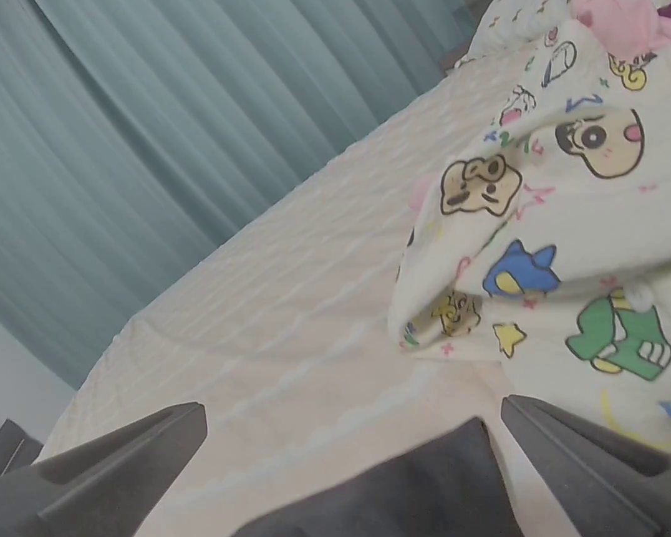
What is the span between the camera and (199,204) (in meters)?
1.382

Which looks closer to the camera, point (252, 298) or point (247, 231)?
point (252, 298)

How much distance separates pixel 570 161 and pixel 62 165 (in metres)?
1.854

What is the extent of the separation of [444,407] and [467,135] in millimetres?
399

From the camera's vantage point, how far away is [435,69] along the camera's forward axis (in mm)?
1216

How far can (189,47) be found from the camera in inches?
42.09

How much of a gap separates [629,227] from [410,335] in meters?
0.125

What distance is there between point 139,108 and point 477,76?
1.306m

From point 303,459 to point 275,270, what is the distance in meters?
0.355

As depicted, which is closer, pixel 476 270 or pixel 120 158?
pixel 476 270

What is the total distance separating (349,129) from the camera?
1287 millimetres

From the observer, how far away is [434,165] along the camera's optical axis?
0.427 metres

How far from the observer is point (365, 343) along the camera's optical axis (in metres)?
0.251

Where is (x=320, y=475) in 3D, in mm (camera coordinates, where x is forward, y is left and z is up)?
(182, 10, -128)

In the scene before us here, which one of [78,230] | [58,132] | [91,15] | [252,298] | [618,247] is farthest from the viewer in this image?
[78,230]

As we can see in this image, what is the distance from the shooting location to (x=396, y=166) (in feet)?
1.749

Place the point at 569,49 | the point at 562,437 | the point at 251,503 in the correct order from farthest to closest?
the point at 251,503 > the point at 569,49 > the point at 562,437

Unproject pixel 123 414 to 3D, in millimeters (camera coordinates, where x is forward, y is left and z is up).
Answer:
(476, 364, -255)

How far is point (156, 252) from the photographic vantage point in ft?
4.840

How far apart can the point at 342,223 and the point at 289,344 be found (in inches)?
8.93

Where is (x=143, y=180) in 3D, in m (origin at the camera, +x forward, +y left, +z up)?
(1.305, 0.874, 0.385)

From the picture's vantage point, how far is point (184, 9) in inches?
39.13

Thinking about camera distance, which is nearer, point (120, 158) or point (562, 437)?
point (562, 437)
